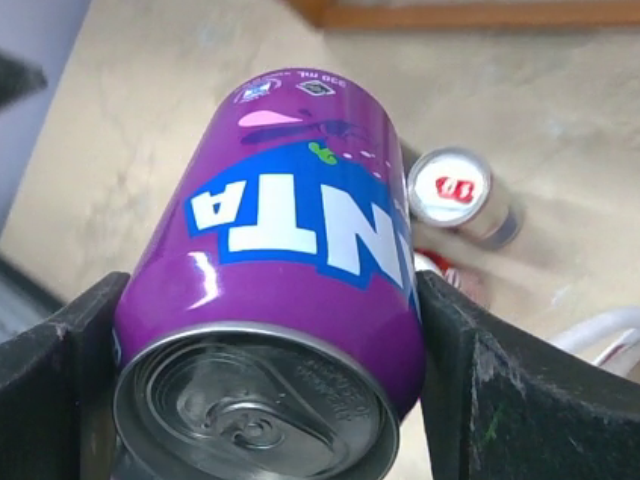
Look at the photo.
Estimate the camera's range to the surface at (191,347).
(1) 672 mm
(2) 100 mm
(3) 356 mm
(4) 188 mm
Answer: (2) 100 mm
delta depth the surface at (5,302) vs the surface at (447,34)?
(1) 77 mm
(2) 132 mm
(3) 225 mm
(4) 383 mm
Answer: (3) 225 mm
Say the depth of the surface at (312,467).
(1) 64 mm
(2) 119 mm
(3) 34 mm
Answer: (2) 119 mm
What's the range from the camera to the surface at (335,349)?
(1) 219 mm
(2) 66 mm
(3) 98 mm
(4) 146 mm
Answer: (3) 98 mm
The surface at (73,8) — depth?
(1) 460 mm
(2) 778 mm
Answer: (2) 778 mm
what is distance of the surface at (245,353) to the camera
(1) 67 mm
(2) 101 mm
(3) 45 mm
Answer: (2) 101 mm
